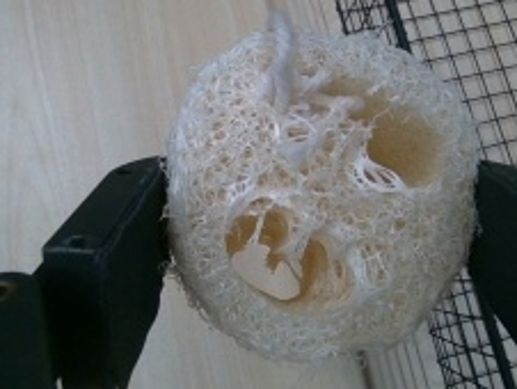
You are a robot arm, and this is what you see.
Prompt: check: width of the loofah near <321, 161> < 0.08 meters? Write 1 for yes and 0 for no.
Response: 1

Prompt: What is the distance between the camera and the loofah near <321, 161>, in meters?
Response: 0.086 meters

